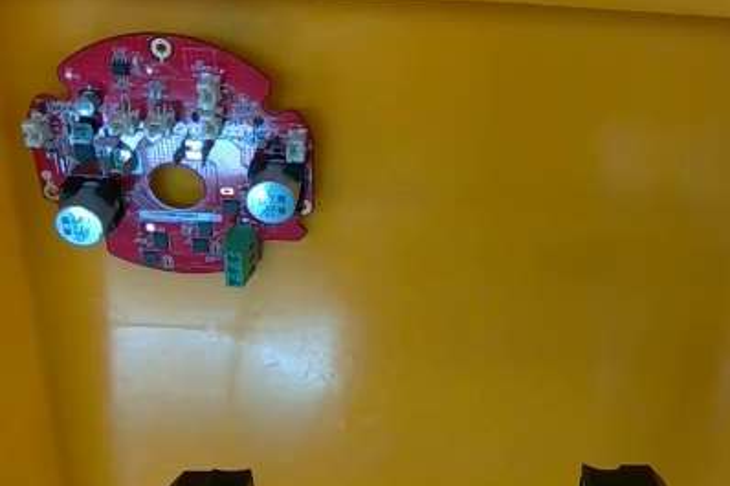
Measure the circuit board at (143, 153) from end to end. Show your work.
Actual size ≈ 9.0 cm
Edges: (33, 153), (312, 153)
Size in the image = 312 - 33 = 279 px
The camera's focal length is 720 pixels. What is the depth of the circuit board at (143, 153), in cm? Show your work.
Distance = focal length × actual size / size in the image = 720 × 9.0 / 279 = 23.2 cm
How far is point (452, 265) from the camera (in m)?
0.263
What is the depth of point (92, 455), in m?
0.293
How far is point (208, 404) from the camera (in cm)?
28.4
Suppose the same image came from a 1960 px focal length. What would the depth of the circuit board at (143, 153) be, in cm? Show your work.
Distance = focal length × actual size / size in the image = 1960 × 9.0 / 279 = 63.2 cm
